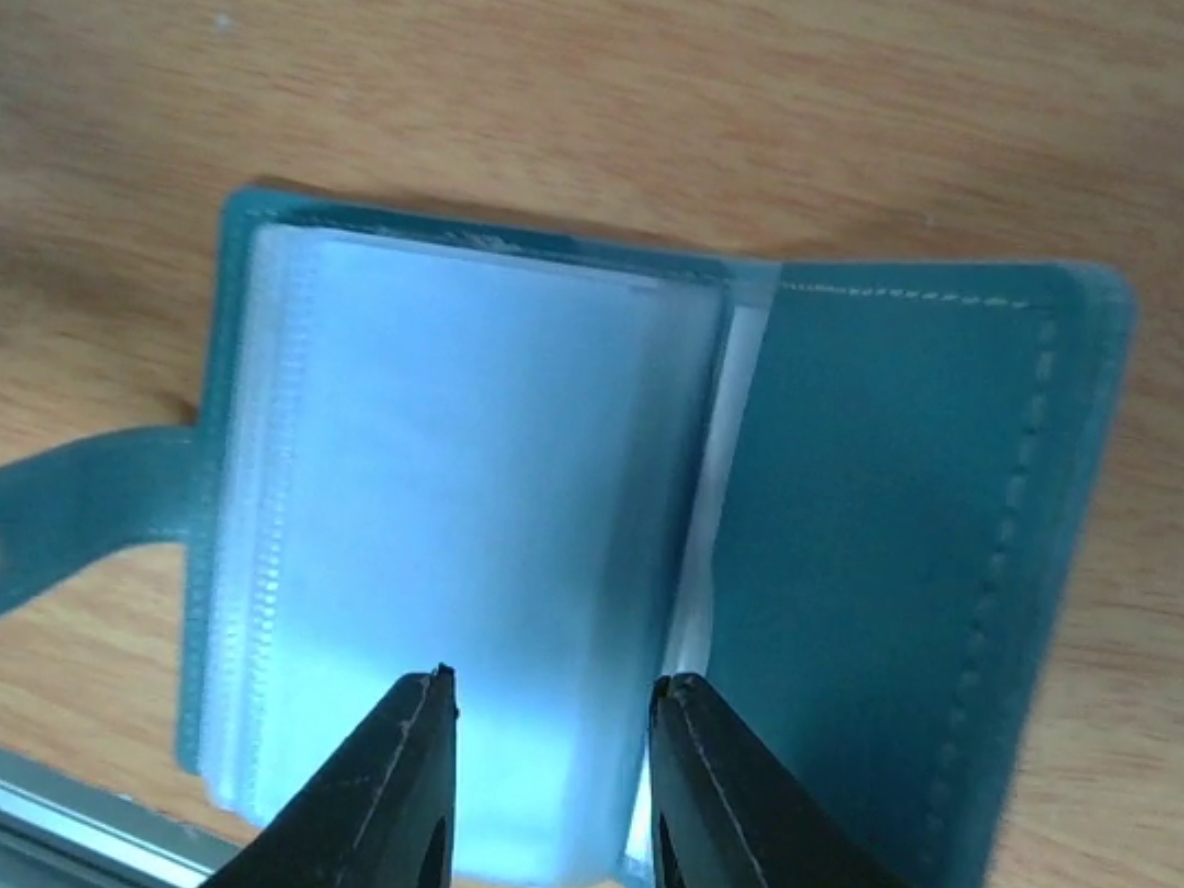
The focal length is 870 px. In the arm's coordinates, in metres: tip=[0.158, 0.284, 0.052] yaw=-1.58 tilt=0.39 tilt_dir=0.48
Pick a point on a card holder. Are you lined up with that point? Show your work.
Card holder: at (560, 465)
Going straight down, the gripper lands at: (594, 623)
Offset right in the picture ≈ -0.005 m
Offset up in the picture ≈ 0.023 m
Picture right, in the arm's axes = (cos(yaw), sin(yaw)) = (cos(-1.58), sin(-1.58)) = (-0.009, -1.000)
Picture up, in the arm's axes = (-sin(yaw), cos(yaw)) = (1.000, -0.009)
Move = offset right * picture right + offset up * picture up = -0.005 * (-0.009, -1.000) + 0.023 * (1.000, -0.009) = (0.023, 0.005) m
Target = tip + move = (0.158, 0.284) + (0.023, 0.005) = (0.181, 0.289) m
Length of the move = sqrt(0.023^2 + 0.005^2) = 0.024 m
Lined up (within 0.02 m)? 0.024 >= 0.02, so no
